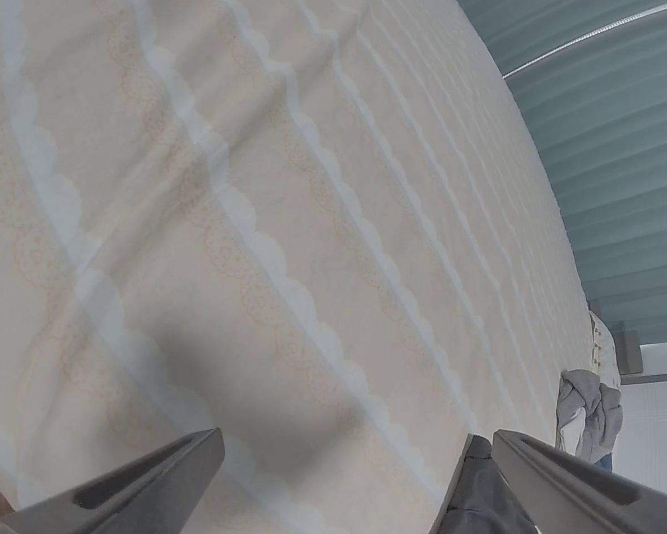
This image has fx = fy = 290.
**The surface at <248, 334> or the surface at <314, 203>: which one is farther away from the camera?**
surface at <314, 203>

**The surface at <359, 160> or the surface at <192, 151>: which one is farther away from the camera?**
surface at <359, 160>

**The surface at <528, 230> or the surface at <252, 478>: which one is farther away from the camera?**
surface at <528, 230>

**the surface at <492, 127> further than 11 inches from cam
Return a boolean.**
true

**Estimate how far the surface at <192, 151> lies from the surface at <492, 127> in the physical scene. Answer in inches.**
23.5

